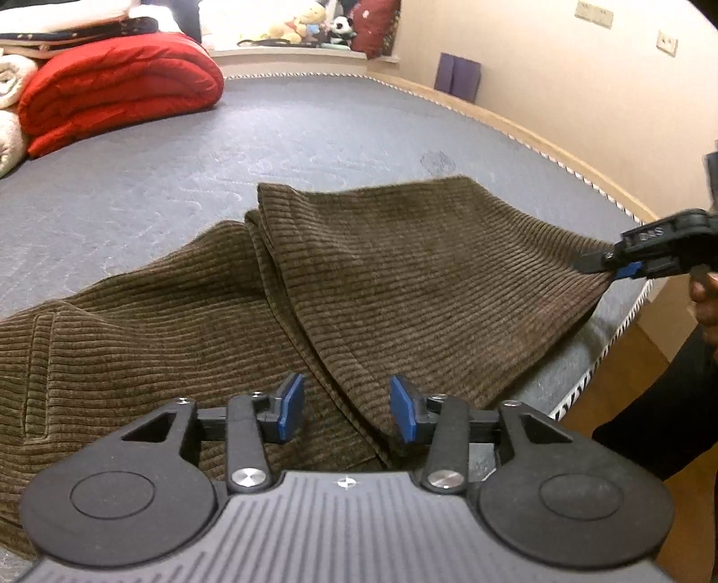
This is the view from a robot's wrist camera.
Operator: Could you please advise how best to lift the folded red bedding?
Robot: Support it from underneath, please.
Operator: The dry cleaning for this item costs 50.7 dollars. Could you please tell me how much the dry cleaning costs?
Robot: 50.7 dollars.
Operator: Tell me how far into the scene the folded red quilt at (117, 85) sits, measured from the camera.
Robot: It's about 59.0 centimeters away.
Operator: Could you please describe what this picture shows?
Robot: A brown ribbed garment lies on a grey padded surface while a black gripper on the right holds one end of it, with folded bedding and plush toys in the background.
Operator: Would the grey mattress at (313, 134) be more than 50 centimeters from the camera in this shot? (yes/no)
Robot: Yes.
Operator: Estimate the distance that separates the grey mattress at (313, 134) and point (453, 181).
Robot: Somewhere around 43.7 centimeters.
